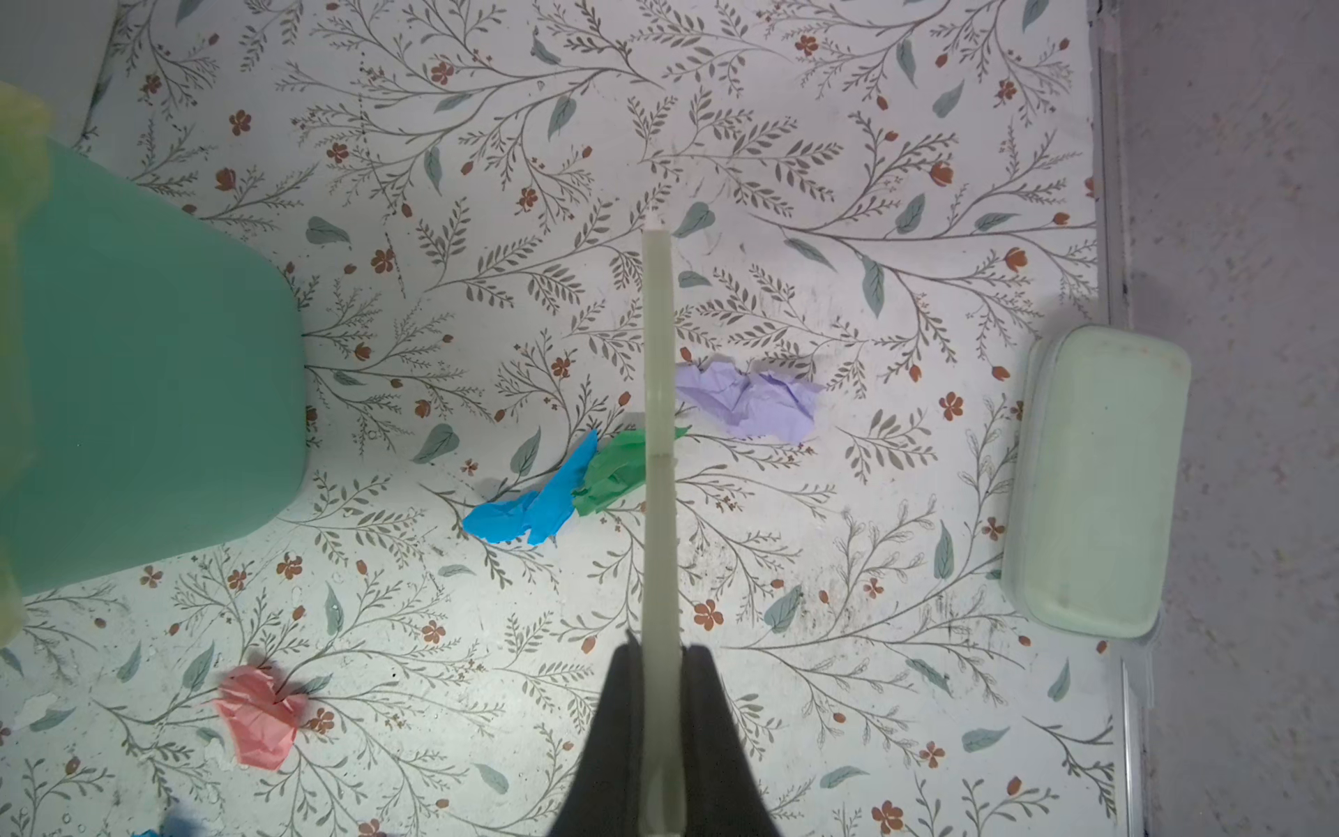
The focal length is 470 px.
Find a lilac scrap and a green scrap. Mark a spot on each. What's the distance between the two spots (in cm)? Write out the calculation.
Lilac scrap: at (760, 405), depth ≈ 29.7 cm
Green scrap: at (616, 475), depth ≈ 30.3 cm
Difference in the image plane ≈ 10.1 cm
Depth difference = 30.3 − 29.7 = 0.6 cm
Total distance = √(difference in the image plane² + depth difference²) = √(10.1² + 0.6²) = 10.1 cm
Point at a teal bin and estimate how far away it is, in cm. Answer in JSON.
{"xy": [160, 315], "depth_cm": 21.4}
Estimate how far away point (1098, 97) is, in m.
0.327
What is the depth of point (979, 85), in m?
0.328
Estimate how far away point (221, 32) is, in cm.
33.7
